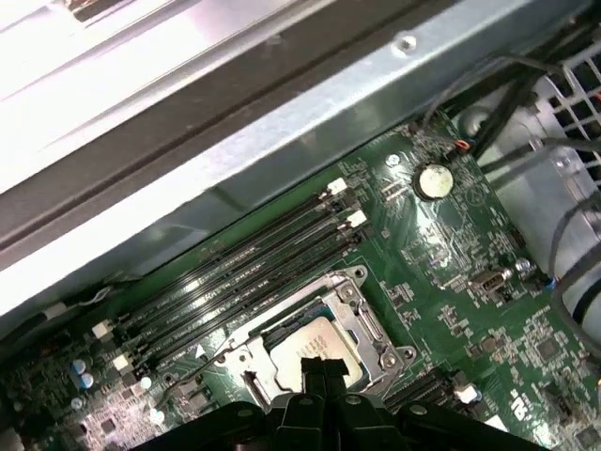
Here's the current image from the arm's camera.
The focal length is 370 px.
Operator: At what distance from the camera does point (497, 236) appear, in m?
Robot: 0.223
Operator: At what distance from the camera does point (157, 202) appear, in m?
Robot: 0.068
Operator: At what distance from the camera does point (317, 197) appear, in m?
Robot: 0.215
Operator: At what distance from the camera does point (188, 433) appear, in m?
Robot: 0.096
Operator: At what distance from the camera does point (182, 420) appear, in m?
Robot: 0.212
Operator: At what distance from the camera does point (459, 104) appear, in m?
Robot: 0.240
